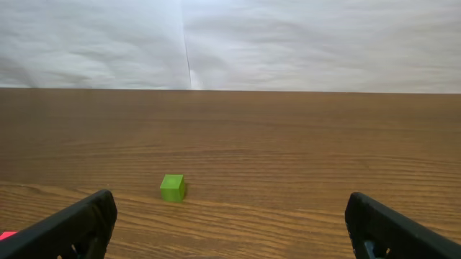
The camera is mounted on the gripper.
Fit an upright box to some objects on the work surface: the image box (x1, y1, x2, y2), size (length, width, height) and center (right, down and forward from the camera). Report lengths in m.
green cube: [161, 174, 185, 202], [0.029, 0.025, 0.025], [-0.079, 0.084, 0.332] m

